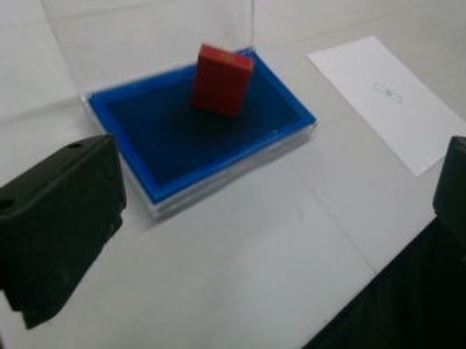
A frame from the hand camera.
Is the red block at (224, 71) narrower than a width of 6 centimeters? Yes or no?
Yes
hey, in this photo is the red block at (224, 71) on the left or right side of the case at (130, 41)?
Right
Measured from the case at (130, 41), is the blue tray at (181, 141) up or down in the camera frame?
Down
On screen, relative to the blue tray at (181, 141), is the red block at (224, 71) up or down?
Up
